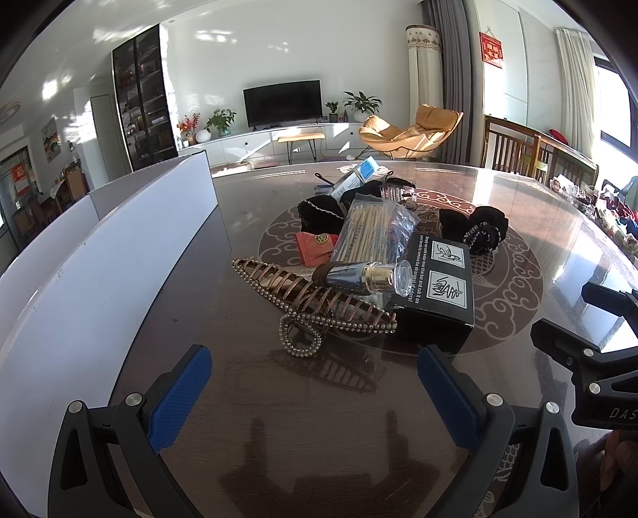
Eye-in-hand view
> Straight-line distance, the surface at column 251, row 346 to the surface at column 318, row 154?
291.2 centimeters
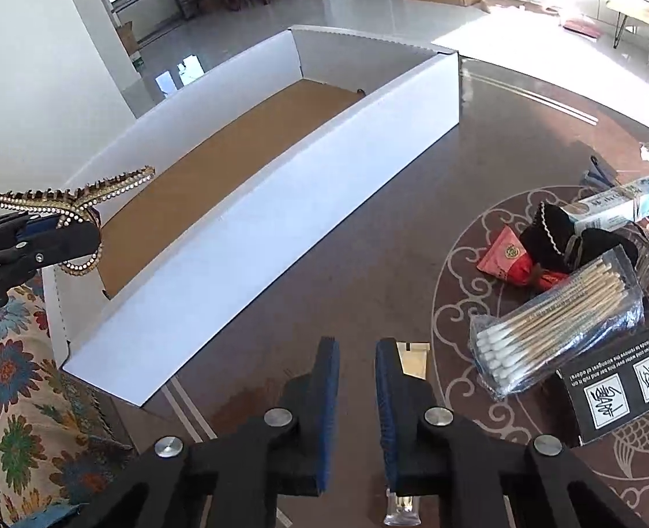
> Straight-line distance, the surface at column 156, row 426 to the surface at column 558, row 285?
35.0 centimeters
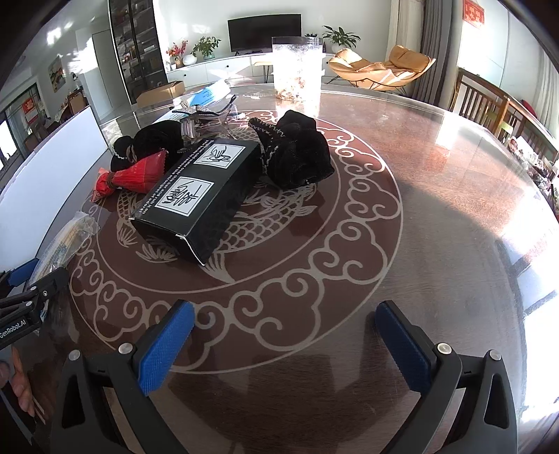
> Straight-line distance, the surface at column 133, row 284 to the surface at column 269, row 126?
17.5 centimeters
